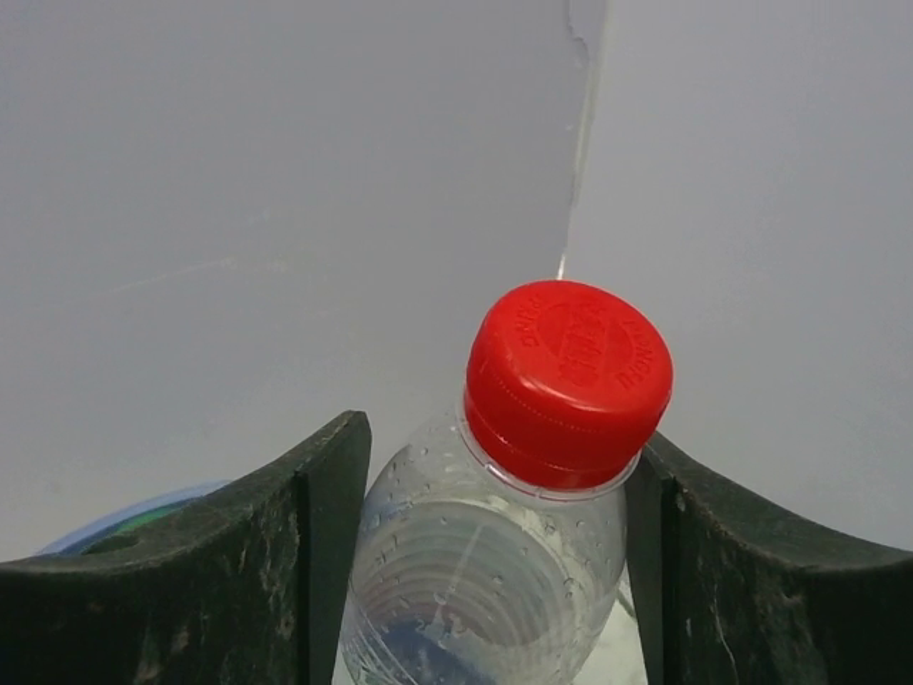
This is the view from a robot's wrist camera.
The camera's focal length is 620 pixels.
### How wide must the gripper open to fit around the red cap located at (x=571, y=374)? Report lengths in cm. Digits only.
3.4

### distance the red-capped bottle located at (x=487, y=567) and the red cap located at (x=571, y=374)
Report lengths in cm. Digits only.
4.4

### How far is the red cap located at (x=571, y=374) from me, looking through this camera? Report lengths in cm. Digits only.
10.4

